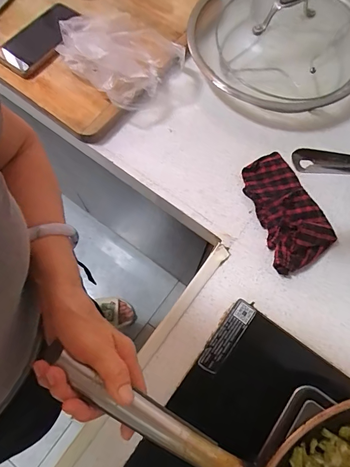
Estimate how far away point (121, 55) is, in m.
0.535
